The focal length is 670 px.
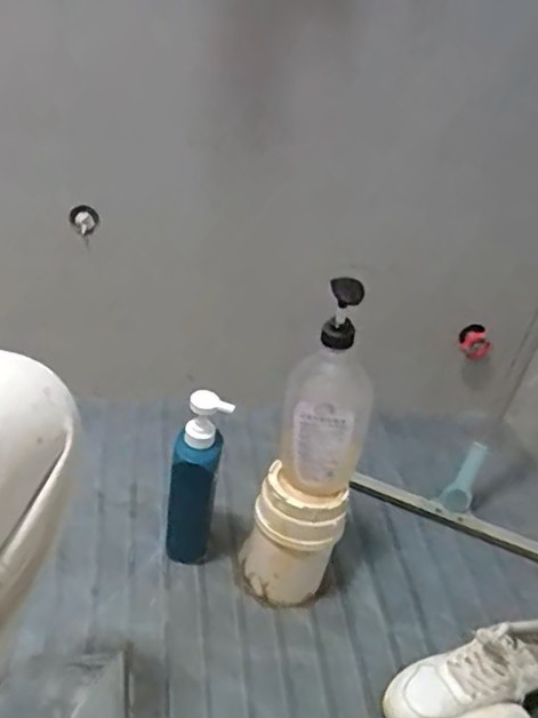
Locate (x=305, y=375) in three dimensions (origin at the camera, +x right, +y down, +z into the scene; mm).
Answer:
(39, 21, 760)

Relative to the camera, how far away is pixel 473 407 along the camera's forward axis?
124.4 centimetres

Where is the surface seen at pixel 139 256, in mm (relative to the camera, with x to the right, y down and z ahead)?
(-184, -140, 961)

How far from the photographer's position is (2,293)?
1041mm

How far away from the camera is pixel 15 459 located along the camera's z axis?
0.426 metres

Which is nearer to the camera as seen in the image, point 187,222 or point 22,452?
point 22,452

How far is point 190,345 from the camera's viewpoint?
3.617ft

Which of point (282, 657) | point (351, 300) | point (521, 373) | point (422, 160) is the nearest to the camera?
point (351, 300)

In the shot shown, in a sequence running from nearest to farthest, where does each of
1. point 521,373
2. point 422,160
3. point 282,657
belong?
point 282,657 → point 422,160 → point 521,373

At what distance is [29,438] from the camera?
0.430m

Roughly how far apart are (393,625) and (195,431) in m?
0.375

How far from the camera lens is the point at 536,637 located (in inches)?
32.08

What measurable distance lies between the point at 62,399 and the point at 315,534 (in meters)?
0.441

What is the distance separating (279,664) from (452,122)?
753mm

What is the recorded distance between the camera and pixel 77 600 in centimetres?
80.5

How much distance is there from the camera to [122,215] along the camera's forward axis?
953 mm

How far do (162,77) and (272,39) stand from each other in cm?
15.7

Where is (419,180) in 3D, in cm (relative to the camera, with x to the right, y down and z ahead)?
(22.1, -25.9, 108.7)

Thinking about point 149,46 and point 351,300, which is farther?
point 149,46

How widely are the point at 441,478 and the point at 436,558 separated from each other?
165 millimetres

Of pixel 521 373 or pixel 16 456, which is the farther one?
pixel 521 373

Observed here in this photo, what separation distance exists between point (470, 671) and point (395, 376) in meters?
0.633

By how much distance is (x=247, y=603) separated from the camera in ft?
2.874
